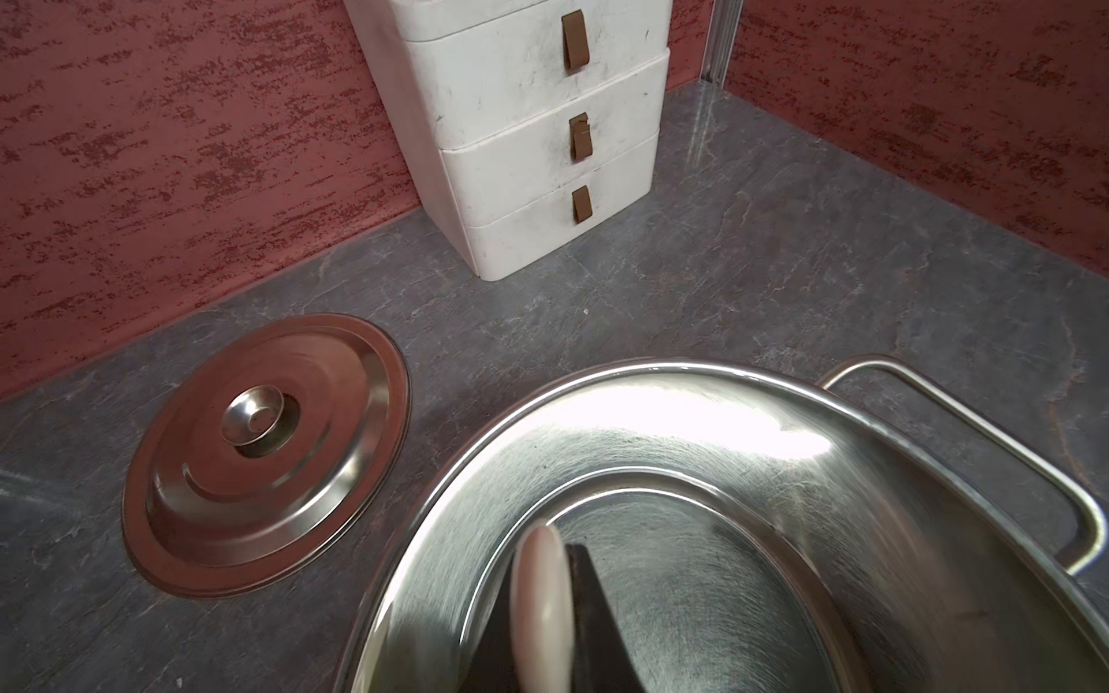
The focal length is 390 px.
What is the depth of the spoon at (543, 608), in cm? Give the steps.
Real span ≈ 1.2 cm
Edge pixels: (509, 608), (573, 608)
Span in the image = 573 - 509 = 64 px
Distance from the camera = focal length × real span / span in the image = 390 × 1.2 / 64 = 7.3 cm
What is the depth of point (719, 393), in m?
0.195
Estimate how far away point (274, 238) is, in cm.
50.5
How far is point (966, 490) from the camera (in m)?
0.152
